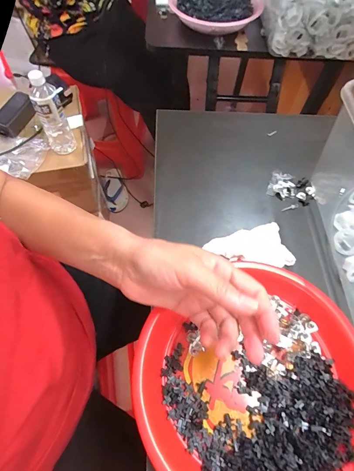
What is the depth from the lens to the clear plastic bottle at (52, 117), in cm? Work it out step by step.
Opposite edges: (39, 70), (61, 155)
True size across the line of sight ~ 21.5 cm
Size in the image = sqrt((61 - 39)**2 + (155 - 70)**2) = 88 px
Focal length ~ 290 px
Depth = focal length * true size / size in the image = 290 * 21.5 / 88 = 70.9 cm
